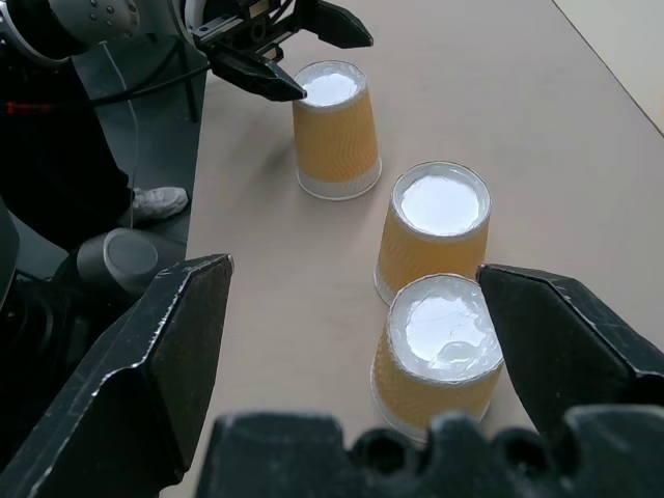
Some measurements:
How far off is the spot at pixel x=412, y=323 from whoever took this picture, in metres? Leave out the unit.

0.180

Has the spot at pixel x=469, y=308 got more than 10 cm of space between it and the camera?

Yep

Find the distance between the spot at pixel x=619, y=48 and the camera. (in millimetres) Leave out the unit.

404

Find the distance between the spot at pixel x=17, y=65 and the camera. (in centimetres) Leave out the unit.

31.2

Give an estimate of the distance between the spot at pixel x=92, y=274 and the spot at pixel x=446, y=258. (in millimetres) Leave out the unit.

380

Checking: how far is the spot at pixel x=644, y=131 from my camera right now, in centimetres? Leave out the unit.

33.4

